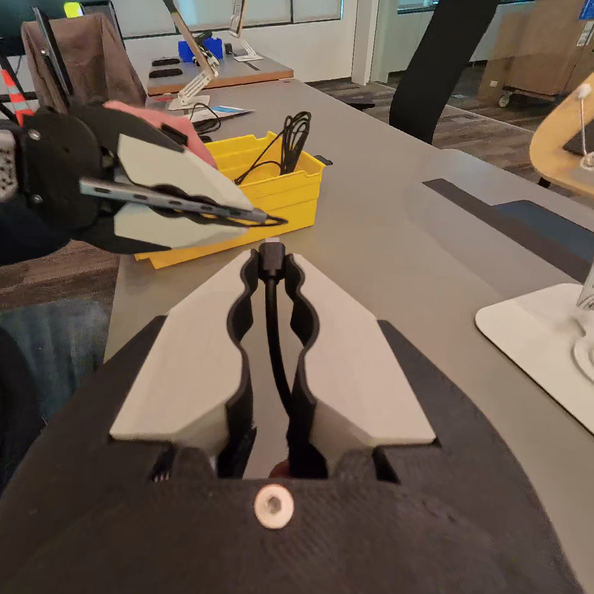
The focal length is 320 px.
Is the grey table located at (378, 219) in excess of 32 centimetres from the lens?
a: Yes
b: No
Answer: a
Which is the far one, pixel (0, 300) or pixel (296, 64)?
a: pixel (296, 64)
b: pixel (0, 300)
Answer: a
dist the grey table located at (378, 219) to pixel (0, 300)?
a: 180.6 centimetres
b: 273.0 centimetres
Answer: a
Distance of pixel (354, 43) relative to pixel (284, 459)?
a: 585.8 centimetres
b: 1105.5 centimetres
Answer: a
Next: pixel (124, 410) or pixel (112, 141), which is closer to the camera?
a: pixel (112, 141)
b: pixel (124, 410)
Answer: b
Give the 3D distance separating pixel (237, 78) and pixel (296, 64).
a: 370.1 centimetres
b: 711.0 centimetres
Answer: a
